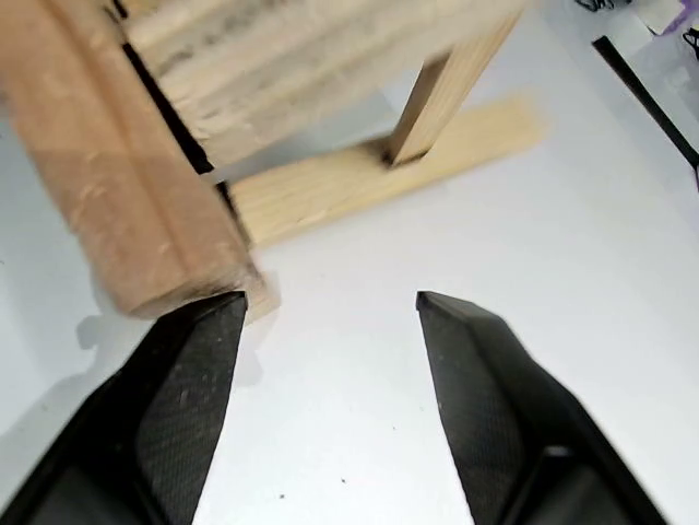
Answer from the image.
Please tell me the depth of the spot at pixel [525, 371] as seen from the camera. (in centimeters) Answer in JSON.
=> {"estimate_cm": 6.2}
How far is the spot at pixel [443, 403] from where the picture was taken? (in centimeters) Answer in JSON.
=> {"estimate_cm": 8.7}
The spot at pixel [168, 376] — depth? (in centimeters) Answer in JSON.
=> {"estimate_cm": 6.1}
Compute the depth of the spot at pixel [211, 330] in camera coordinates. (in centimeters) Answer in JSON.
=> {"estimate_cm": 8.0}
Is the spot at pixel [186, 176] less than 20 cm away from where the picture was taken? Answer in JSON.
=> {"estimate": true}
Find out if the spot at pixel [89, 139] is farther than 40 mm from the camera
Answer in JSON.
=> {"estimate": true}
